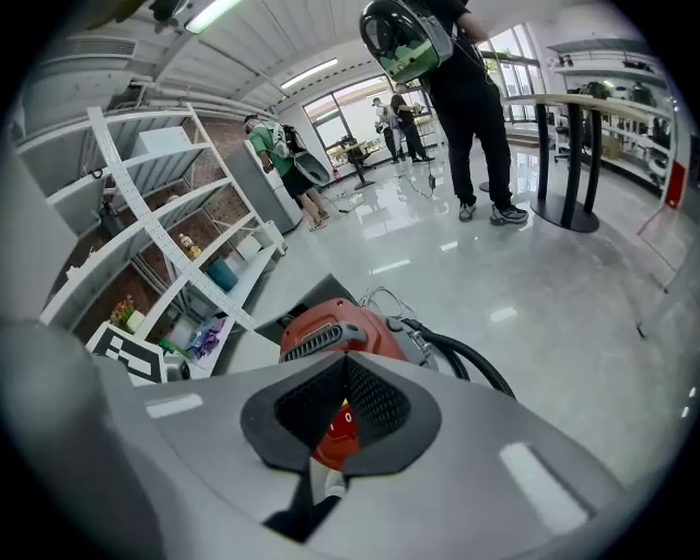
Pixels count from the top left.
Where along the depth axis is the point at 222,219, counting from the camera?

approximately 1.72 meters

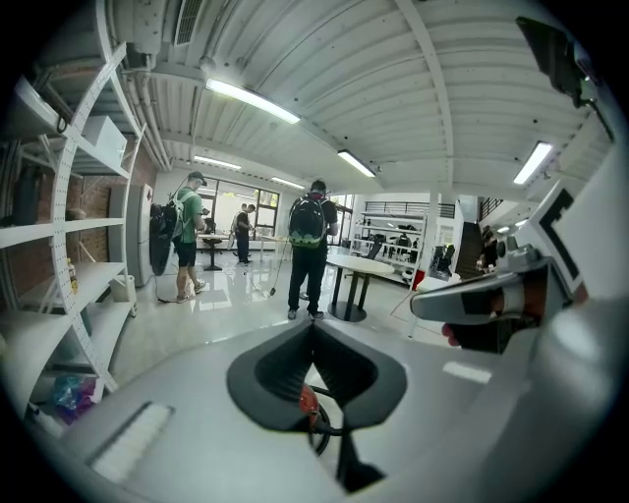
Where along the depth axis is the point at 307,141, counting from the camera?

approximately 2.44 meters

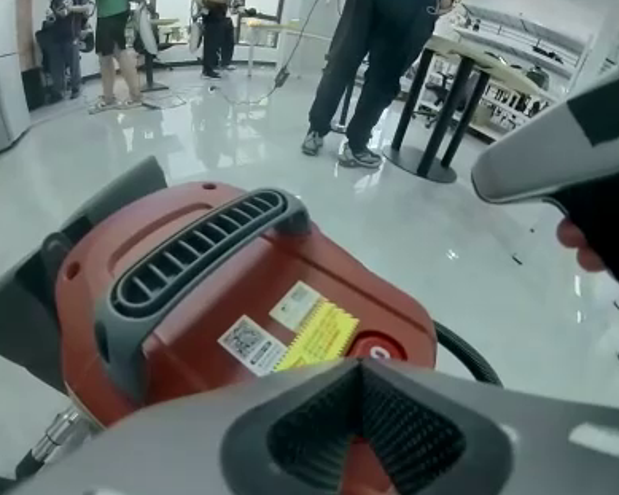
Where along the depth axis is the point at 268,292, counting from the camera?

approximately 0.14 meters

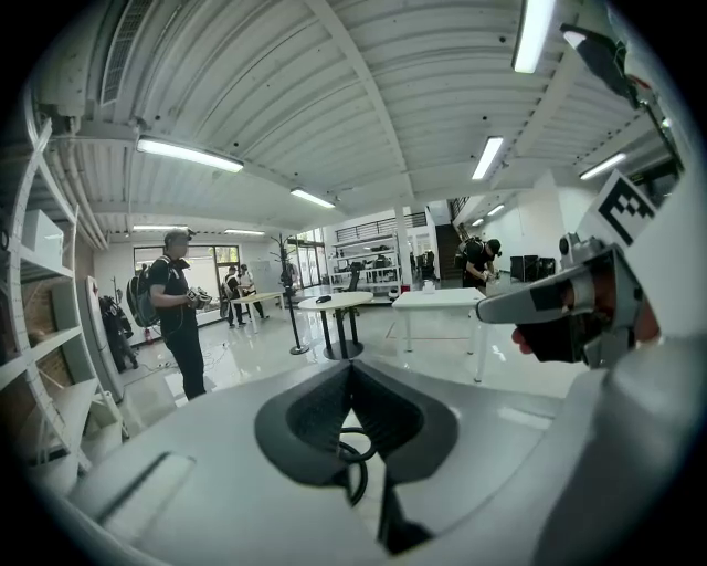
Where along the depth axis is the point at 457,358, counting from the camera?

approximately 1.49 meters

